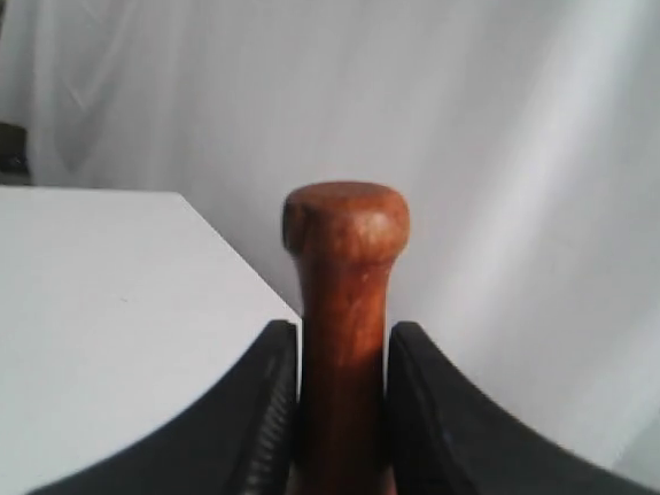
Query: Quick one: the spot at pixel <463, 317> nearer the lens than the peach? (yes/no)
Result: No peach in this image
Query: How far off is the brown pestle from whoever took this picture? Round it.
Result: 4 inches
